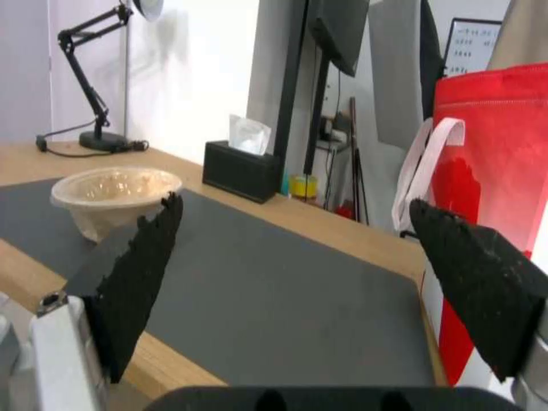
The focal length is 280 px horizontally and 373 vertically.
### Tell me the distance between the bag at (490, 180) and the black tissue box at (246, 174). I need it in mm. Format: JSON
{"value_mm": 596}

